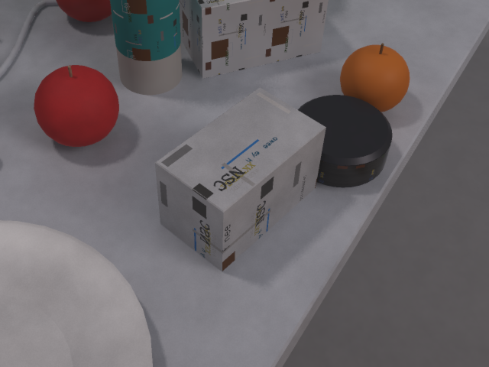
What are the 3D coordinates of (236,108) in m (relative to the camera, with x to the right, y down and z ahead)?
(-0.006, -0.058, 0.519)

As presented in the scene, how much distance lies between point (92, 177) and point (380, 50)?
0.272 m

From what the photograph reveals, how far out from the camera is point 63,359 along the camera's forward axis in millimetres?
448

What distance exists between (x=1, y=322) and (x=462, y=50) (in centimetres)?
51.3

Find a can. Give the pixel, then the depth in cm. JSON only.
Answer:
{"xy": [350, 140], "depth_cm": 55.2}

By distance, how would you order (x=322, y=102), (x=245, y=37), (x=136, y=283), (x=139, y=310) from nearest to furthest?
(x=139, y=310), (x=136, y=283), (x=322, y=102), (x=245, y=37)

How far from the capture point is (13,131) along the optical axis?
59.4cm

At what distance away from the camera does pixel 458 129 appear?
1.869m

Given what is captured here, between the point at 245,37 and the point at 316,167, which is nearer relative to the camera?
the point at 316,167

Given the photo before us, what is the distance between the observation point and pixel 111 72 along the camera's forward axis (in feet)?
2.141

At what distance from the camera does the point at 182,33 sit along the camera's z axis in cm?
67.6

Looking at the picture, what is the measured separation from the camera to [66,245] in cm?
49.0

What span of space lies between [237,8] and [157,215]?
20.6 centimetres

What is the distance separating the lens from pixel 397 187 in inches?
67.58

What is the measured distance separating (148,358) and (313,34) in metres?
0.372

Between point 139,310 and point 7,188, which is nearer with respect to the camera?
point 139,310

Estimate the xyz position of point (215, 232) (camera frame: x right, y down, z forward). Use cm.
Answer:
(-2.0, 3.4, 47.4)

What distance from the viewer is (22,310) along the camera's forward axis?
472 millimetres
